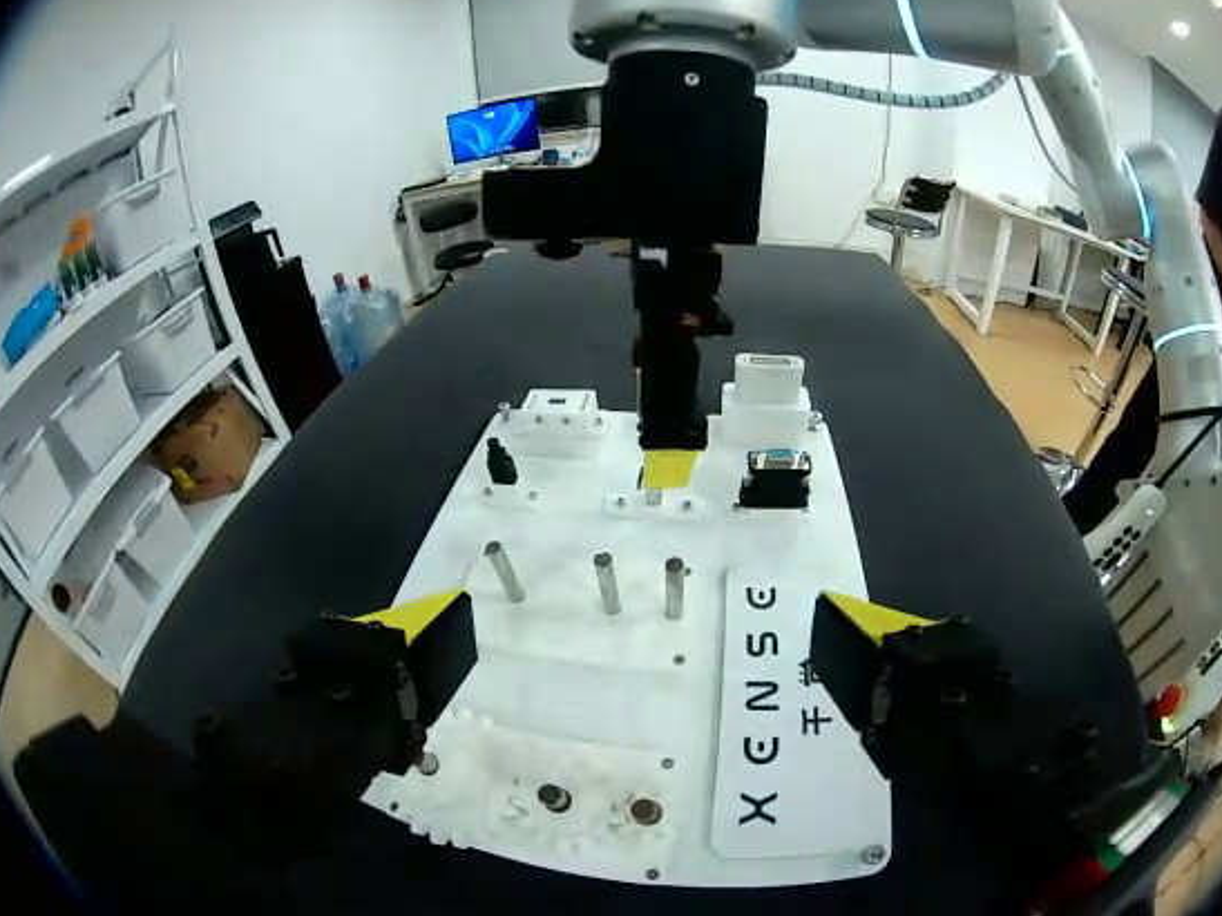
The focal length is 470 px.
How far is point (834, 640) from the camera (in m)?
0.093
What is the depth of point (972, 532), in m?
0.241
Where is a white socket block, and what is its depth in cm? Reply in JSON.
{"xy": [769, 380], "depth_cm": 29.4}
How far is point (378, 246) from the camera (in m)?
2.178
